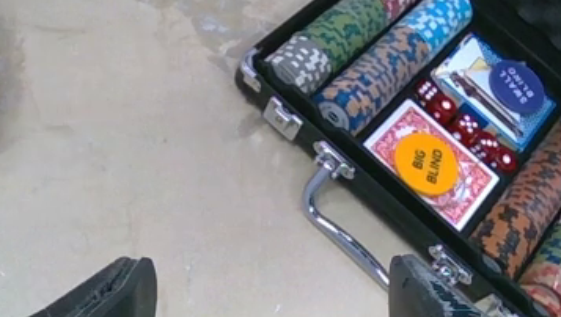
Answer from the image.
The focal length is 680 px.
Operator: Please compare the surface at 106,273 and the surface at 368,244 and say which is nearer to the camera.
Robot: Closer: the surface at 106,273
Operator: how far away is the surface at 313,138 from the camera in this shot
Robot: I'd say 46 centimeters.
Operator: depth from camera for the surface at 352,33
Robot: It's about 49 centimeters away.
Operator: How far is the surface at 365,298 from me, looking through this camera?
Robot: The depth is 45 centimeters.
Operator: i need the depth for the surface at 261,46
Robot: The depth is 47 centimeters.
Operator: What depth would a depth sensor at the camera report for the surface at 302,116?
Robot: It's about 46 centimeters away.
